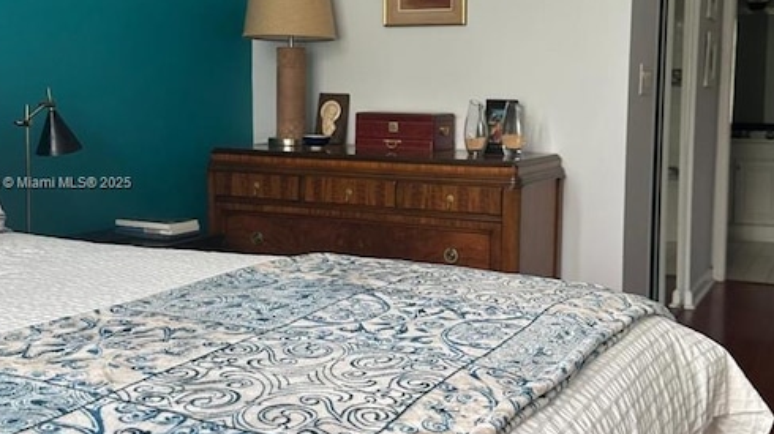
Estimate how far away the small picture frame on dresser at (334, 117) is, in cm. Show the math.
Edge pixels: (334, 93), (330, 145)
Physical span: about 22.7 cm
Span in the image = sqrt((334 - 330)^2 + (145 - 93)^2) = 52 px
Focal length: about 930 px
Distance = focal length * physical span / span in the image = 930 * 22.7 / 52 = 406.0 cm
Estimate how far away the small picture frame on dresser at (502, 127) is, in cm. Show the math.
Edge pixels: (501, 98), (502, 155)
Physical span: about 22.1 cm
Span in the image = sqrt((502 - 501)^2 + (155 - 98)^2) = 57 px
Distance = focal length * physical span / span in the image = 930 * 22.1 / 57 = 360.6 cm
